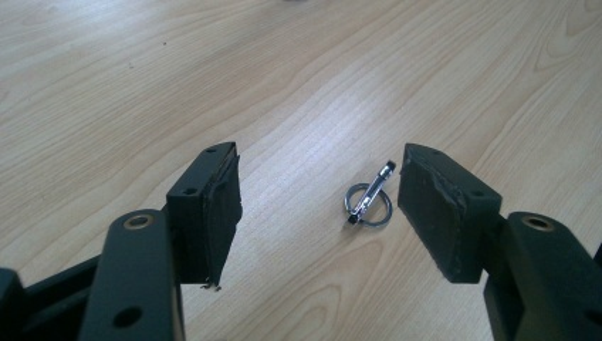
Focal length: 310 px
Is a small metal clip in the frame?
Yep
Locate the worktop and estimate the distance from the camera (inches).
x=298, y=93, 9.1 inches
